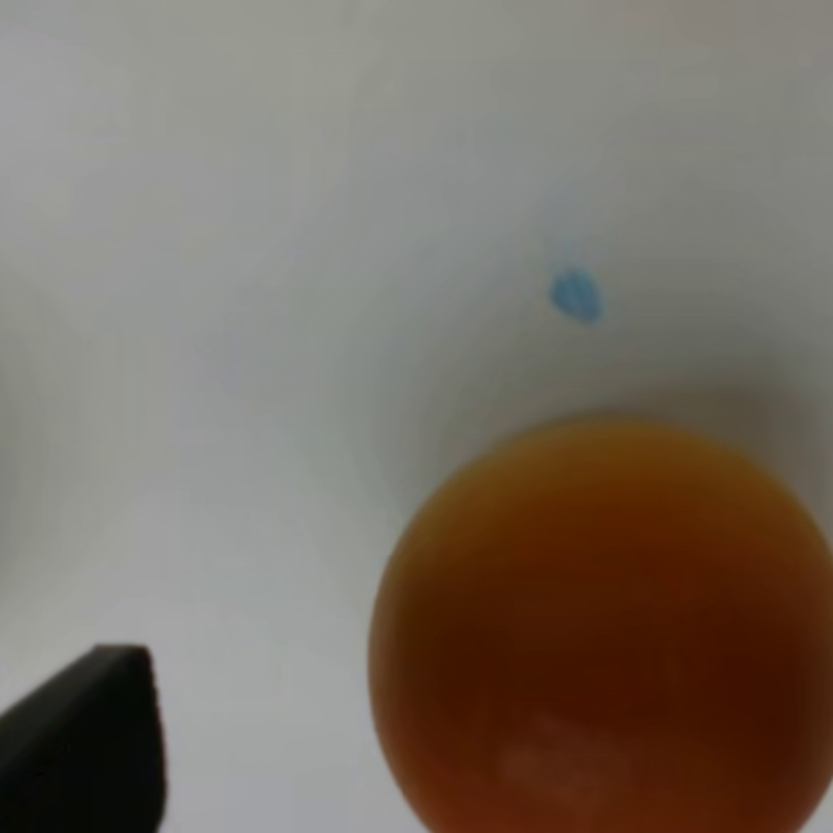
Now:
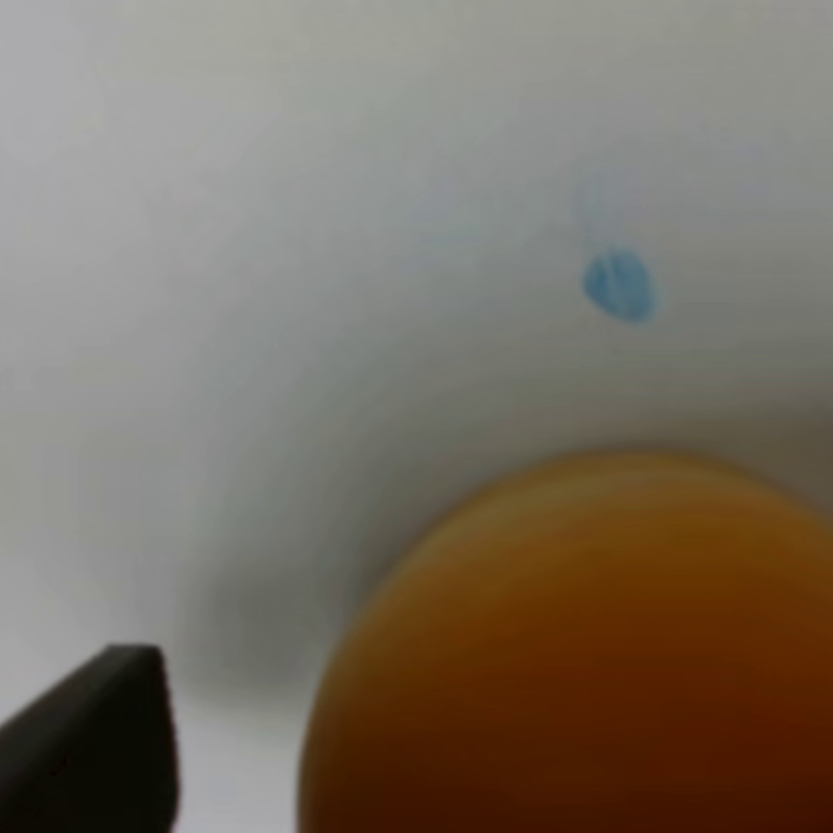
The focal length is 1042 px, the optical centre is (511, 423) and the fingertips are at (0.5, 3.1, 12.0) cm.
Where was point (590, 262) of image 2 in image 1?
[557, 281]
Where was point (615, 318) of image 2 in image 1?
[576, 321]
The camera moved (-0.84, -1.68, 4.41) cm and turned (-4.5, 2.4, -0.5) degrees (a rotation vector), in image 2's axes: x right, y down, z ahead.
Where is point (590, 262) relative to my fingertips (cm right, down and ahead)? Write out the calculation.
In image 1: (557, 281)
Lens distortion: small
Corrected for the turn = (557, 281) rotated by (4.5, -2.4, 0.5) degrees = (515, 197)
Disparity in x = 515 - 590 = -75 px
Pixels from centre = 515 - 511 = 4 px
Depth = (focal length × move right - pixels from centre × move ahead) / disparity = (1042 × (-0.84) - 4 × 4.41) / (-75) = (-875.28 - 17.64) / (-75) = -892.92 / (-75) = 11.9 cm
Right of the camera = (x - centre x) × depth / focal length = (590 - 511) × 11.9 / 1042 = 0.9 cm
Down from the camera = (y - centre y) × depth / focal length = (262 - 423) × 11.9 / 1042 = -1.8 cm
From the fingertips = (right, down, depth) - fingertips = (0.9, -1.8, 11.9) - (0.5, 3.1, 12.0) = (0.4, -4.9, -0.1) cm
Is that point where the fingertips would close? no
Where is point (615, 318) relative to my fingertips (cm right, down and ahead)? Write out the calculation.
In image 1: (576, 321)
Lens distortion: small
Corrected for the turn = (576, 321) rotated by (4.5, -2.4, 0.5) degrees = (534, 238)
Disparity in x = 534 - 615 = -81 px
Pixels from centre = 534 - 511 = 23 px
Depth = (focal length × move right - pixels from centre × move ahead) / disparity = (1042 × (-0.84) - 23 × 4.41) / (-81) = (-875.28 - 101.43) / (-81) = -976.71 / (-81) = 12.1 cm
Right of the camera = (x - centre x) × depth / focal length = (615 - 511) × 12.1 / 1042 = 1.2 cm
Down from the camera = (y - centre y) × depth / focal length = (318 - 423) × 12.1 / 1042 = -1.2 cm
From the fingertips = (right, down, depth) - fingertips = (1.2, -1.2, 12.1) - (0.5, 3.1, 12.0) = (0.7, -4.3, 0.1) cm
Is that point where the fingertips would close? no
